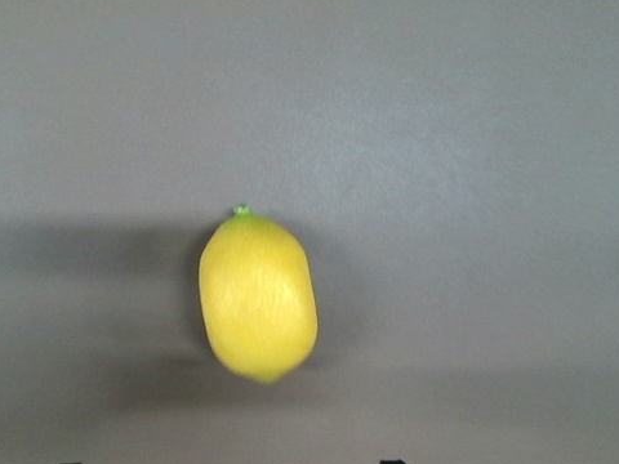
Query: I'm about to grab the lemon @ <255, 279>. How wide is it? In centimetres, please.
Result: 5.7
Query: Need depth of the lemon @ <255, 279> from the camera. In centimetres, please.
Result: 24.6
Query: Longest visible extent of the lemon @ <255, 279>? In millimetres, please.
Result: 100
